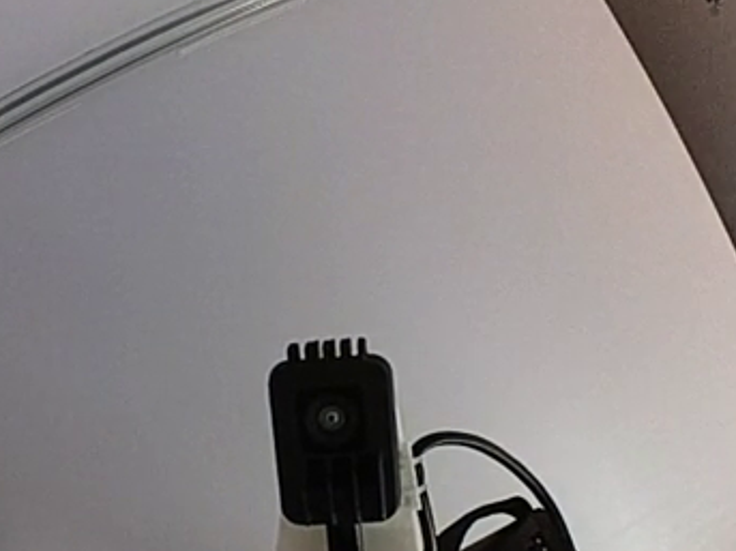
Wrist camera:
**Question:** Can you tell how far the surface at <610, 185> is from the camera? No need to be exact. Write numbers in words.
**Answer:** Eight hundred five millimetres

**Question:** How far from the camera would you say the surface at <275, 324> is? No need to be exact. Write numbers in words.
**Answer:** Seven hundred forty-four millimetres

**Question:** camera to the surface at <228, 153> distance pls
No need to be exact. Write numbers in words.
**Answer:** Seven hundred sixty-five millimetres

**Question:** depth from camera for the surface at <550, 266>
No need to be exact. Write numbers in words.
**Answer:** Seven hundred eighty-three millimetres

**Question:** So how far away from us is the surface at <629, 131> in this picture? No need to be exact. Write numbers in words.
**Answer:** Eight hundred seventeen millimetres

